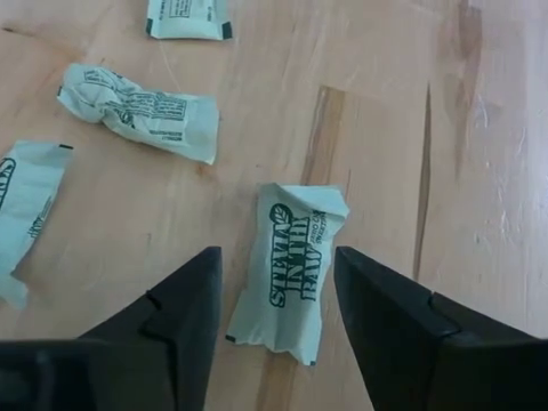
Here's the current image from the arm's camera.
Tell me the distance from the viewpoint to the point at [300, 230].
Close to 11.8 centimetres.
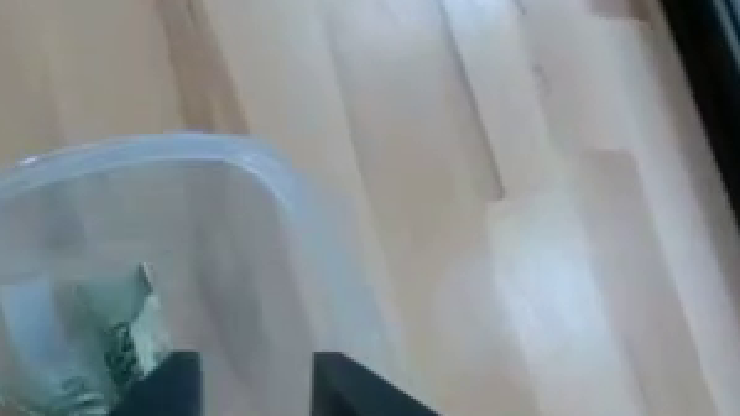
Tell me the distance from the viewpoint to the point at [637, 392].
Close to 28.0 centimetres.
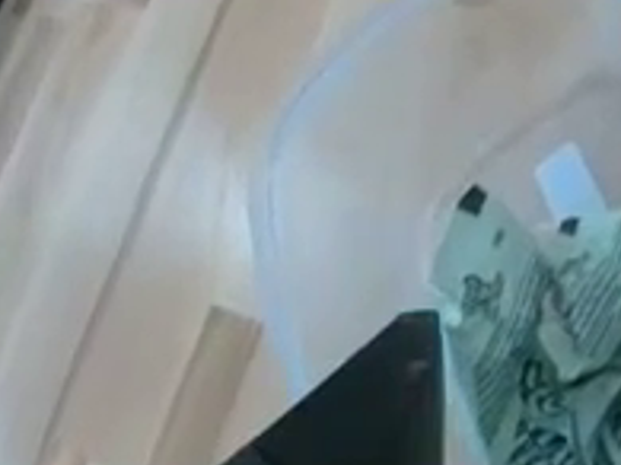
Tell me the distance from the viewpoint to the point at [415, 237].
Close to 25.0 centimetres.
